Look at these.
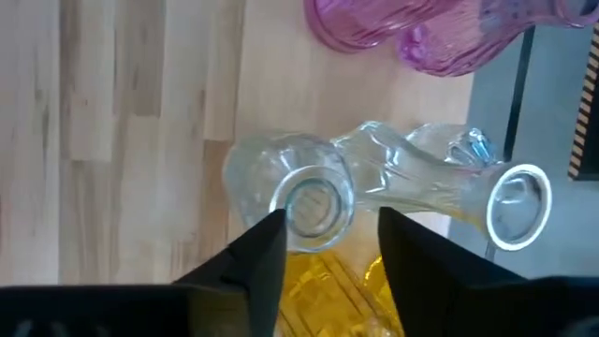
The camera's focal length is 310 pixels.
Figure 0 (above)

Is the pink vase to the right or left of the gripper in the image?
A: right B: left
A
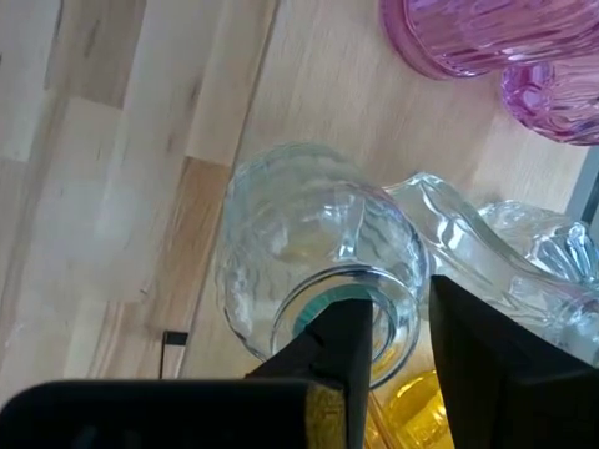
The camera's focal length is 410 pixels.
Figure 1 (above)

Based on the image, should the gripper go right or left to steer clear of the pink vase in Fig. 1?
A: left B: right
A
